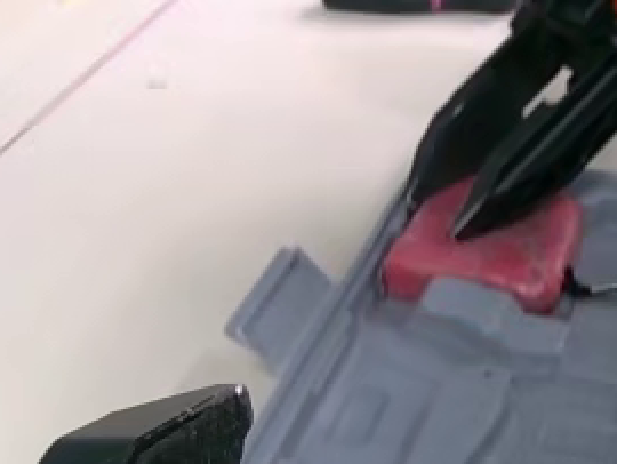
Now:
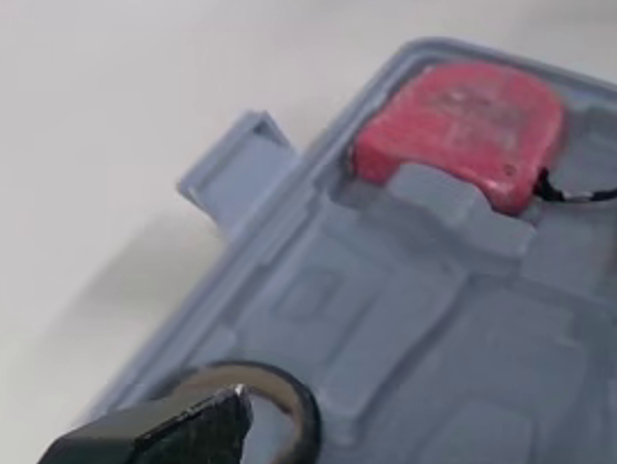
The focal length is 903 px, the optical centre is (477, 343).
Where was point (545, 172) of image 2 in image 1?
[569, 269]
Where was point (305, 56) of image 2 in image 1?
[322, 185]
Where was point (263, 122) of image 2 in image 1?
[297, 257]
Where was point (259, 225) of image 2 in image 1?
[305, 356]
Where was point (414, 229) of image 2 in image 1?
[453, 341]
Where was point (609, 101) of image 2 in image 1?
out of view
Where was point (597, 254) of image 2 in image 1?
out of view
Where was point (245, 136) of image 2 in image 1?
[282, 272]
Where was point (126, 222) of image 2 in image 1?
[175, 368]
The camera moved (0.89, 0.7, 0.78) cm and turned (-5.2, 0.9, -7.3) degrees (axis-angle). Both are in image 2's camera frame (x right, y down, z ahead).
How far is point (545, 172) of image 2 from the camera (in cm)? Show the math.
Match in image 1: (569, 269)
Lens distortion: small
Without the rotation = (569, 269) rotated by (5.2, -0.9, 7.3) degrees = (570, 198)
Shift in y = 198 - 172 = 26 px
Pixels from centre = 198 - 343 = -145 px
Depth = (focal length * move down - pixels from centre * move ahead) / shift = (903 * 0.7 - (-145) * 0.78) / 26 = (632.1 - (-113.1)) / 26 = 745.2 / 26 = 28.7 cm
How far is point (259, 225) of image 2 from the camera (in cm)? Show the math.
Match in image 1: (305, 356)
Lens distortion: small
Without the rotation = (305, 356) rotated by (5.2, -0.9, 7.3) degrees = (295, 251)
Shift in x = 295 - 259 = 36 px
Pixels from centre = 295 - 477 = -182 px
Depth = (focal length * move right - pixels from centre * move ahead) / shift = (903 * 0.89 - (-182) * 0.78) / 36 = (803.67 - (-141.96)) / 36 = 945.63 / 36 = 26.3 cm
